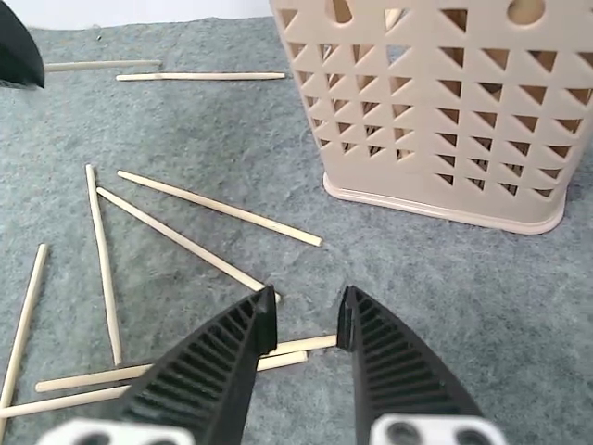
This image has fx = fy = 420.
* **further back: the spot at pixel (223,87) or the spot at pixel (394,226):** The spot at pixel (223,87)
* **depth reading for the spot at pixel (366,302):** 12.9 cm
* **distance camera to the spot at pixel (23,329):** 28.1 cm
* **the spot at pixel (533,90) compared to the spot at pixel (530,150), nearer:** The spot at pixel (533,90)
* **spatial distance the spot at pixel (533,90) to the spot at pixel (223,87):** 29.0 cm
